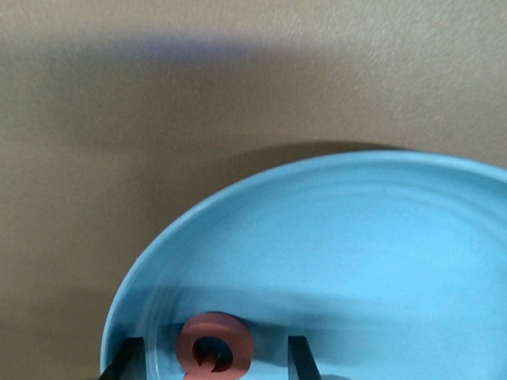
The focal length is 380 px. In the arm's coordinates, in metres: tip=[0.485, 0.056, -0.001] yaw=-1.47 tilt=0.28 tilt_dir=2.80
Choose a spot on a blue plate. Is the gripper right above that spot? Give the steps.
Blue plate: at (407, 261)
Going straight down, the gripper lands at: (216, 352)
Error right in the picture: about 0.073 m
Error up in the picture: about 0.048 m
Picture right, in the arm's axes = (cos(yaw), sin(yaw)) = (cos(-1.47), sin(-1.47)) = (0.101, -0.995)
Picture up, in the arm's axes = (-sin(yaw), cos(yaw)) = (0.995, 0.101)
Move = error right * picture right + error up * picture up = 0.073 * (0.101, -0.995) + 0.048 * (0.995, 0.101) = (0.055, -0.068) m
Target = tip + move = (0.485, 0.056) + (0.055, -0.068) = (0.540, -0.012) m
Distance to move = sqrt(0.055^2 + (-0.068)^2) = 0.087 m
Lined up (within 0.02 m)? 0.087 >= 0.02, so no
